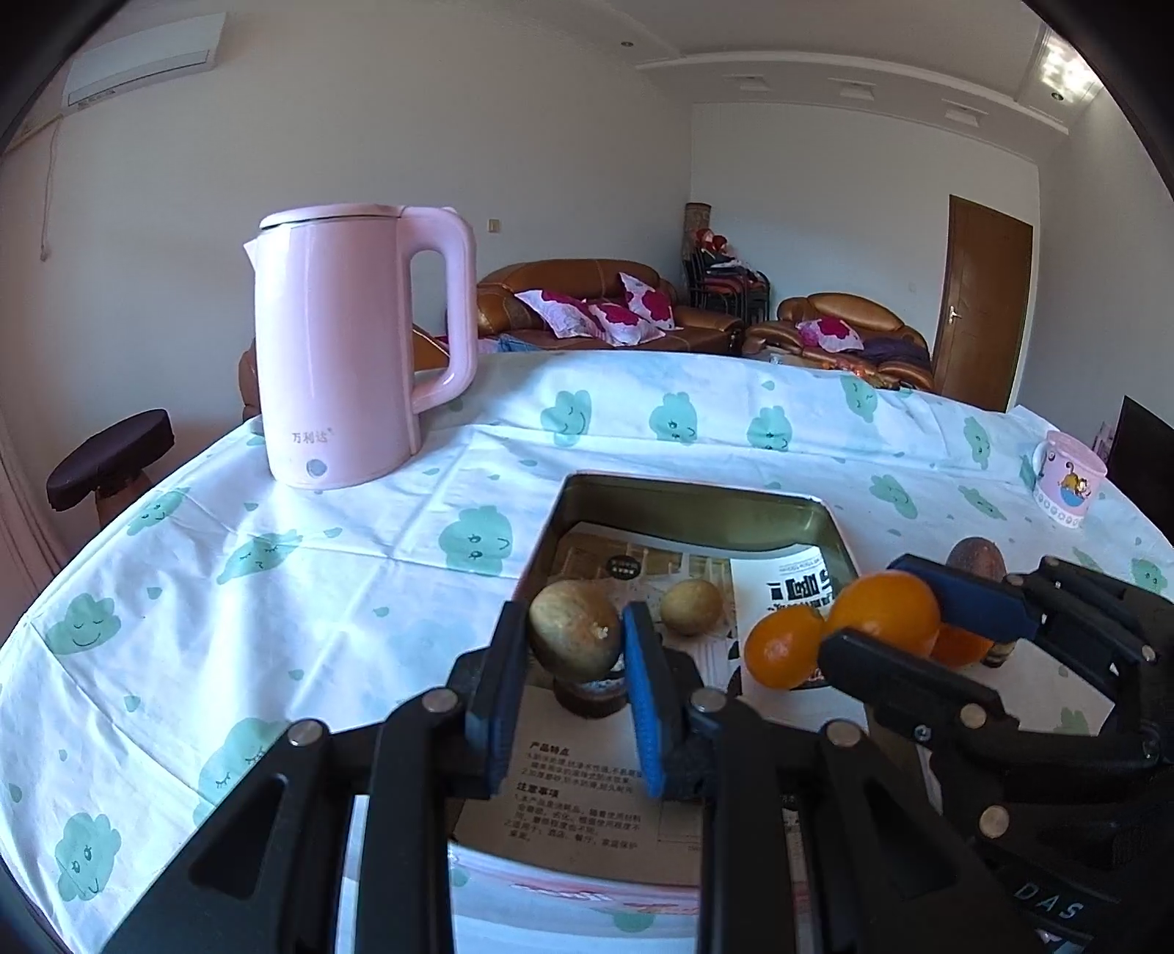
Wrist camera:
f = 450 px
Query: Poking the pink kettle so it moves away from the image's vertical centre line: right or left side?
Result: right
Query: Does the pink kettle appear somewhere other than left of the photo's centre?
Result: no
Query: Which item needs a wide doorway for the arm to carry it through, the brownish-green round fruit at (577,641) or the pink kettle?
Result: the pink kettle
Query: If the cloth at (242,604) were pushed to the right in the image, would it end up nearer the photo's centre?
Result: yes
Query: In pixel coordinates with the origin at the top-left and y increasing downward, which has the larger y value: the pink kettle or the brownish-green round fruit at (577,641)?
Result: the brownish-green round fruit
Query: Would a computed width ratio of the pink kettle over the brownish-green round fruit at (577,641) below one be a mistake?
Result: yes
